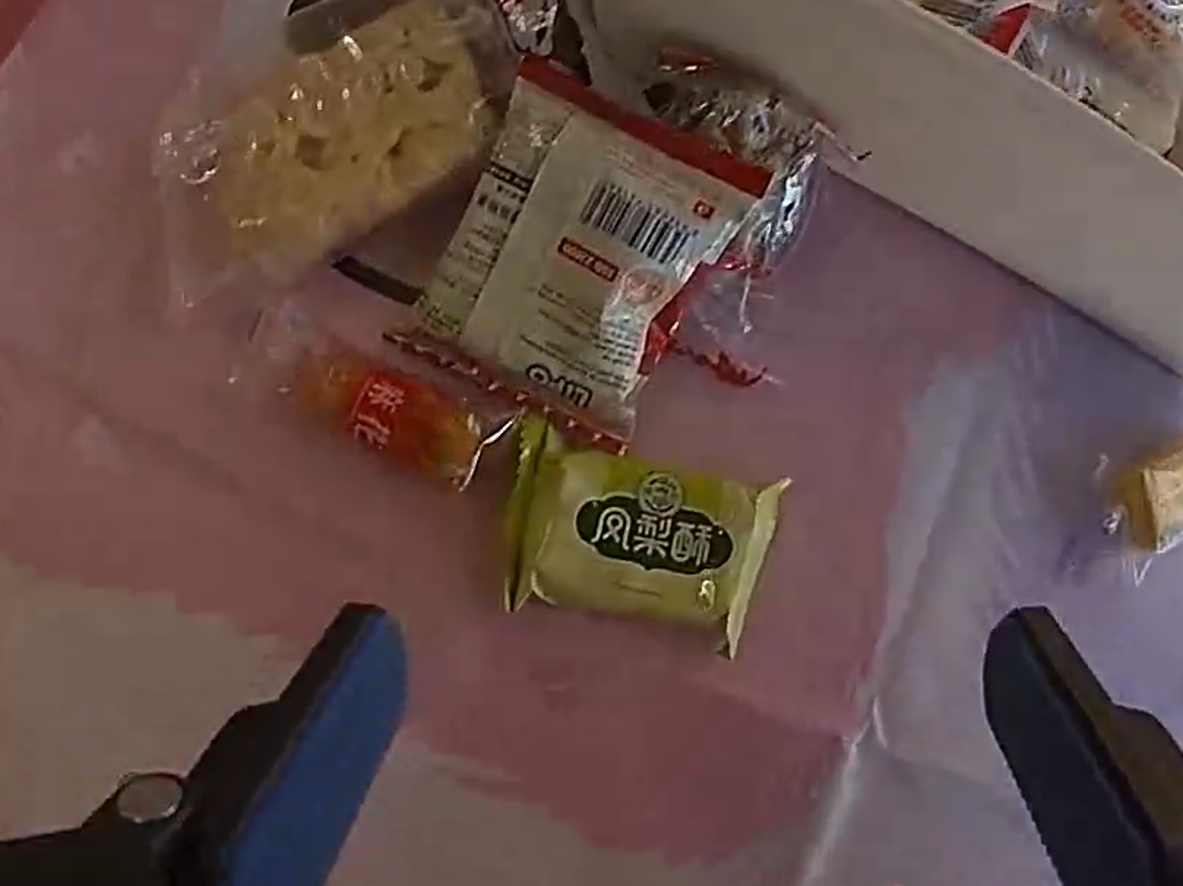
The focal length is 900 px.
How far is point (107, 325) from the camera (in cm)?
21.7
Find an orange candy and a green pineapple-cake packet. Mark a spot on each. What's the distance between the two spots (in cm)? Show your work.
Orange candy: pixel (385, 410), depth ≈ 21.2 cm
Green pineapple-cake packet: pixel (644, 540), depth ≈ 21.7 cm
Difference across the image ≈ 7.1 cm
Depth difference = 21.7 - 21.2 = 0.5 cm
Straight-line distance = sqrt(difference across the image^2 + depth difference^2) = sqrt(7.1^2 + 0.5^2) = 7.1 cm
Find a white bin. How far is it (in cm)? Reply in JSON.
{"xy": [981, 168], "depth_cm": 22.2}
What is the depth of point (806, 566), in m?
0.239
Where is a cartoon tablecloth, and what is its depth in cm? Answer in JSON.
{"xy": [910, 709], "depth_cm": 23.6}
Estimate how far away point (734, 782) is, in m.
0.223
